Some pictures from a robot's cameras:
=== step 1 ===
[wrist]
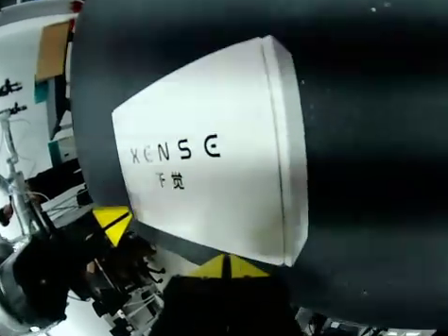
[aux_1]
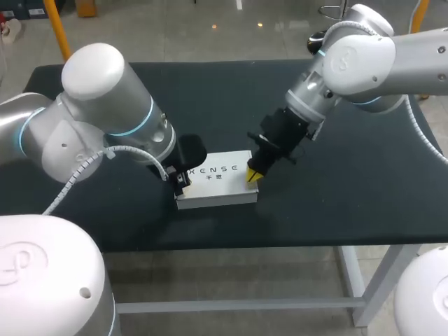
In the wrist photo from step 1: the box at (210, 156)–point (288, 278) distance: 14.5 cm
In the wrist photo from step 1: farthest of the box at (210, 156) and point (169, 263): point (169, 263)
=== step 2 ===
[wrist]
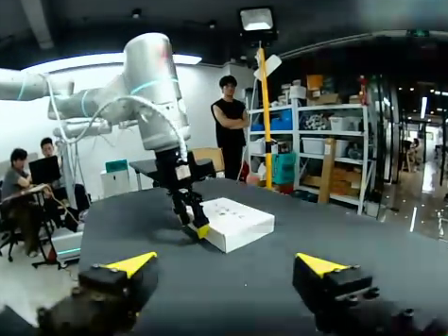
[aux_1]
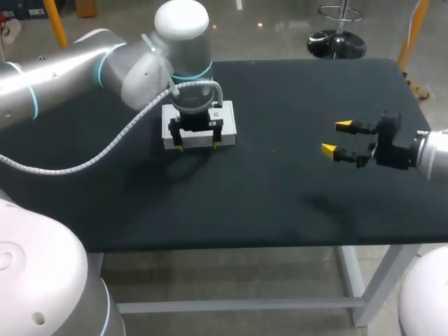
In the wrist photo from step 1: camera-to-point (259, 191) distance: 11.8 cm
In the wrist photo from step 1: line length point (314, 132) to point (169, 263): 228.0 cm
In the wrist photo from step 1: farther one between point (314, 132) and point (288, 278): point (288, 278)
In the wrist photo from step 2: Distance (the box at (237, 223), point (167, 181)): 17.4 cm
